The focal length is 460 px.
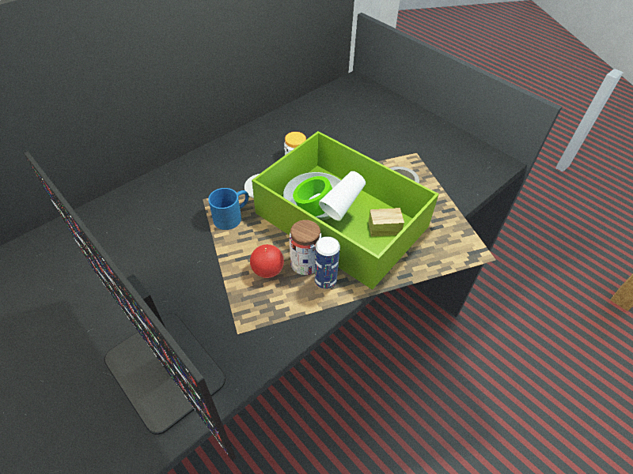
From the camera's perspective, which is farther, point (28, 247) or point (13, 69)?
point (28, 247)

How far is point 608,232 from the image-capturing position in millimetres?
2388

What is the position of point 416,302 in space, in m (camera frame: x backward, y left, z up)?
(-2.090, -0.456, -0.297)

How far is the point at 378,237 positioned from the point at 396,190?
133 mm

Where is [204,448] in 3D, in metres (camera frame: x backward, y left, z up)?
(-1.668, 0.407, -0.769)

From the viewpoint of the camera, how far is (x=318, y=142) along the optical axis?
1286mm

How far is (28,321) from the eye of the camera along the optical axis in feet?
3.29

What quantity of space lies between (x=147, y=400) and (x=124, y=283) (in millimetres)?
403

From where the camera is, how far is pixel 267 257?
104.2 centimetres

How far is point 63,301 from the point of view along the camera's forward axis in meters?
1.04

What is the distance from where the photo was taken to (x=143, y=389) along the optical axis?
0.90 meters

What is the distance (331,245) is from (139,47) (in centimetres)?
69.8

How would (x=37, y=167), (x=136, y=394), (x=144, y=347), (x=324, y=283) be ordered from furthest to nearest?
1. (x=324, y=283)
2. (x=144, y=347)
3. (x=136, y=394)
4. (x=37, y=167)

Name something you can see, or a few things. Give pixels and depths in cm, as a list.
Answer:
- block (385, 222): 114.7 cm
- can (326, 262): 99.2 cm
- monitor (134, 352): 95.2 cm
- cup (343, 196): 108.1 cm

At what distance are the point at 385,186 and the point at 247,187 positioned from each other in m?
0.38

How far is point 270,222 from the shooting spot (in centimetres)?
120.4

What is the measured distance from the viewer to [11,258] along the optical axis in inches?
43.85

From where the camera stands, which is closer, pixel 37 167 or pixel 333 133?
pixel 37 167
